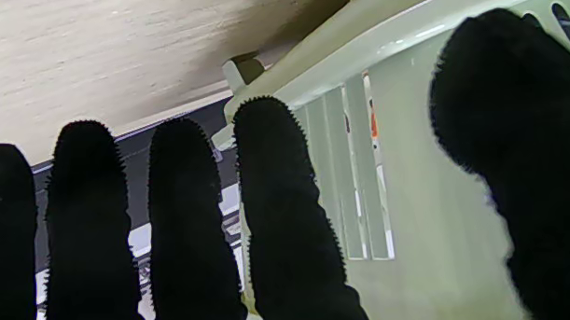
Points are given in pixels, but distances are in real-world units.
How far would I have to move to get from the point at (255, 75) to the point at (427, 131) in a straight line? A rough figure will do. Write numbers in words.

two hundred thirty millimetres

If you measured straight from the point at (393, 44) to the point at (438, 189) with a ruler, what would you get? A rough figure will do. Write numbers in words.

sixty-seven millimetres

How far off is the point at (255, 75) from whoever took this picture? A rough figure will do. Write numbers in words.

four hundred forty-eight millimetres

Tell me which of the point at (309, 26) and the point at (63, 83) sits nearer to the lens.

the point at (63, 83)

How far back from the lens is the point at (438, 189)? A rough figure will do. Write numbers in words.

two hundred forty-three millimetres

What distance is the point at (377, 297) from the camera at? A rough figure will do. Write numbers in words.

two hundred seventy-two millimetres

